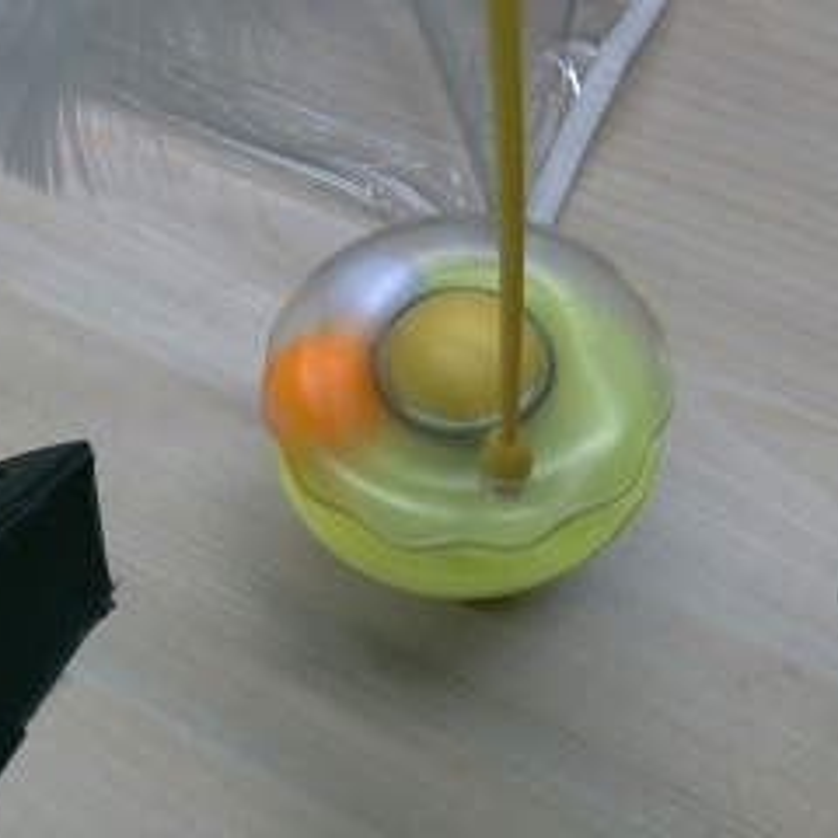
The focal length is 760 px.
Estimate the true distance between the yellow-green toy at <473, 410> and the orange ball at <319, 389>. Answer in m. 0.031 meters.
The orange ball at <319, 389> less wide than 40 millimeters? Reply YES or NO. YES.
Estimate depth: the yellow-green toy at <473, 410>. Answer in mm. 147 millimeters.
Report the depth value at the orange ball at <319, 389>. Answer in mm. 153 millimeters.
